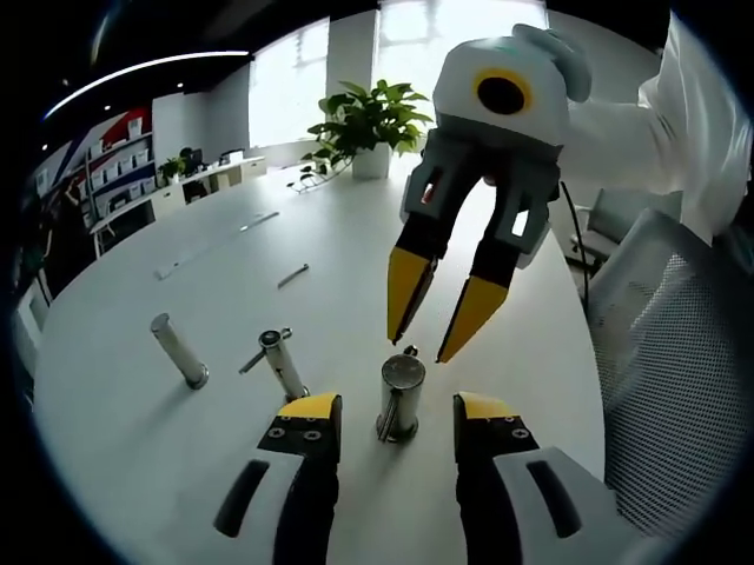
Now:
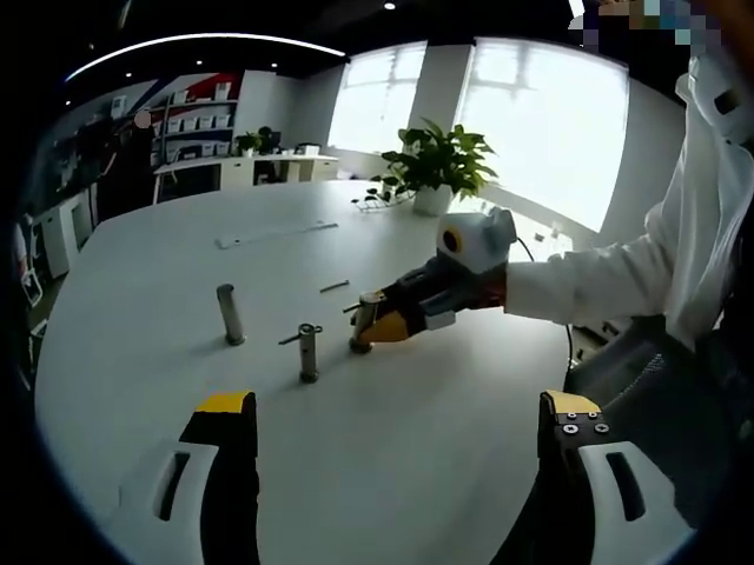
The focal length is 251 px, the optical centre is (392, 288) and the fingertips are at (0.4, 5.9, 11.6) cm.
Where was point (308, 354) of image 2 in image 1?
[284, 373]
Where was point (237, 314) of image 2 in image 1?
[185, 347]
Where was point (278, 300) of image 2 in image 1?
[232, 314]
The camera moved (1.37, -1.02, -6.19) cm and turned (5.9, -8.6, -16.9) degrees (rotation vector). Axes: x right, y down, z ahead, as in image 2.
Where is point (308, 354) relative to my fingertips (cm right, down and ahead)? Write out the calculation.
Same point in image 1: (284, 373)
Lens distortion: too large to triangulate
Depth by eye ~ 19.8 cm
Right of the camera ~ -7.1 cm
Down from the camera ~ 5.7 cm
Offset = (right, down, depth) - fingertips = (-7.1, 5.7, 19.8) - (0.4, 5.9, 11.6) = (-7.5, -0.2, 8.2) cm
Between the fingers? no
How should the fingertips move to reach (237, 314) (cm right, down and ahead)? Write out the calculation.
Same point in image 1: (185, 347)
Lens distortion: too large to triangulate
Depth by eye ~ 21.8 cm
Right of the camera ~ -15.8 cm
Down from the camera ~ 2.6 cm
Offset = (right, down, depth) - fingertips = (-15.8, 2.6, 21.8) - (0.4, 5.9, 11.6) = (-16.2, -3.3, 10.2) cm
Between the fingers? no
